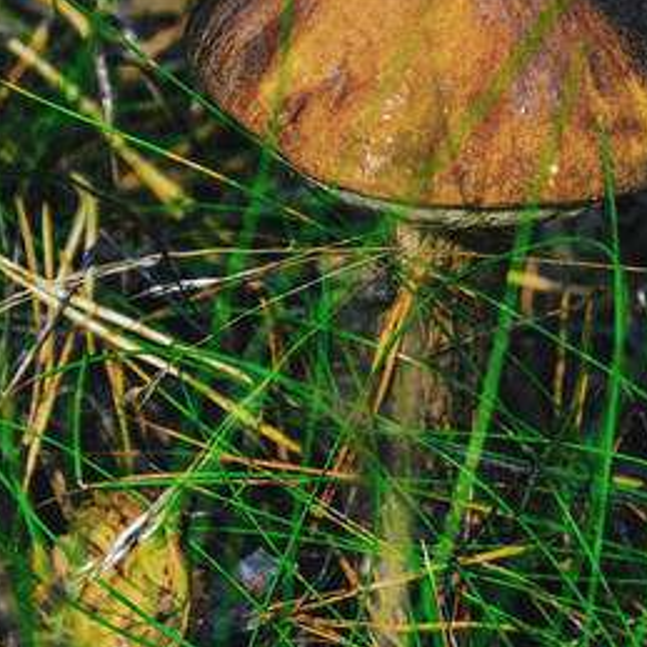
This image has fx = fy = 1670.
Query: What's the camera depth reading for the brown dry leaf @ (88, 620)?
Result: 22.9 centimeters from the camera.
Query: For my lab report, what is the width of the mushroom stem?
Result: About 1.3 centimeters across.
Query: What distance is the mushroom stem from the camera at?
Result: Approximately 25.9 centimeters.
